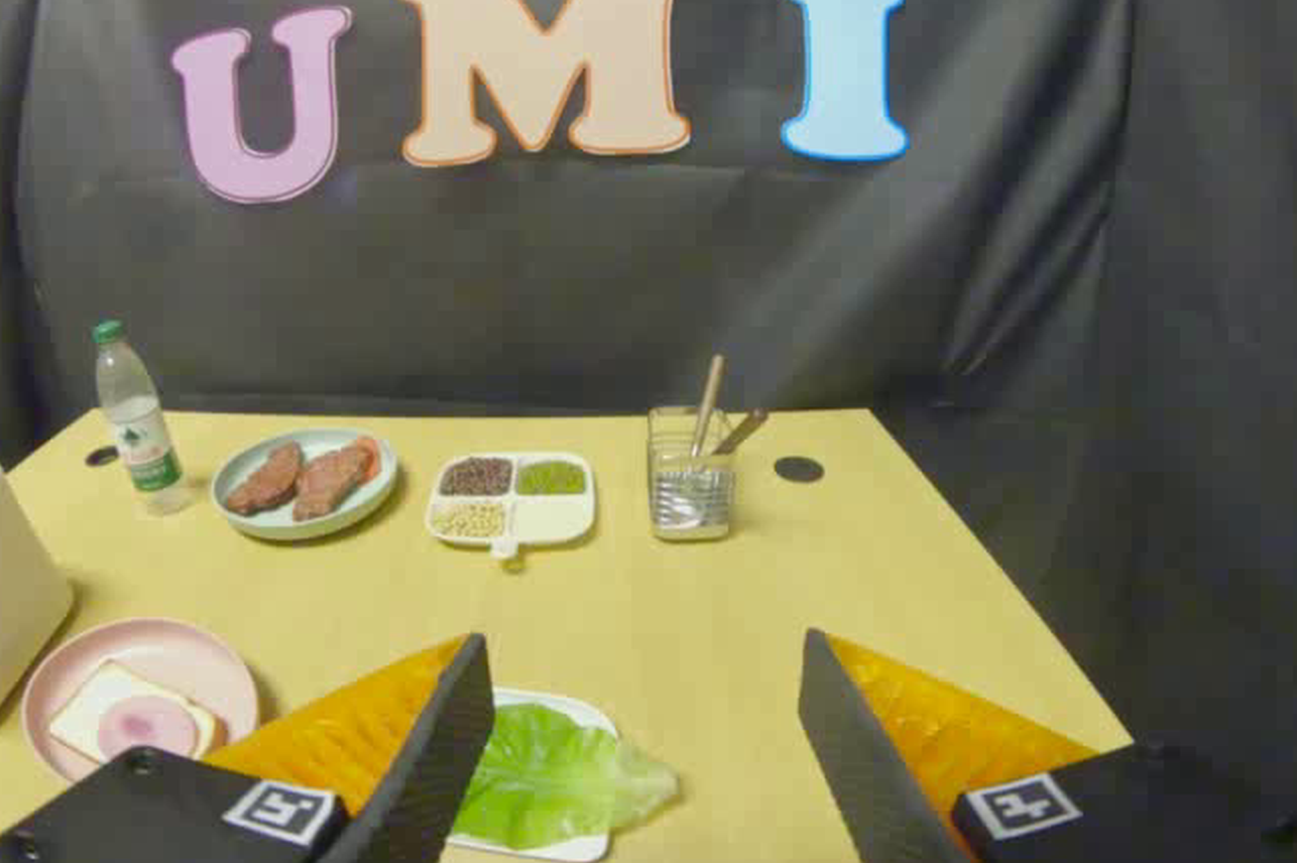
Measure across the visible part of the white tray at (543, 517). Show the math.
True size ≈ 16.7 cm
Opposite edges: (428, 503), (596, 507)
Size in the image = sqrt((596 - 428)^2 + (507 - 503)^2) = 168 px
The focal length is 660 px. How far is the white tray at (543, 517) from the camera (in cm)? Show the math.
Distance = focal length * true size / size in the image = 660 * 16.7 / 168 = 65.6 cm
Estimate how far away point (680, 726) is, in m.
0.383
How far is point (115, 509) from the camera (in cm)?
54.5
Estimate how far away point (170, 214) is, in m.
0.732
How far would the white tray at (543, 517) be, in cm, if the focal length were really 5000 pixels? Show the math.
Distance = focal length * true size / size in the image = 5000 * 16.7 / 168 = 497.0 cm
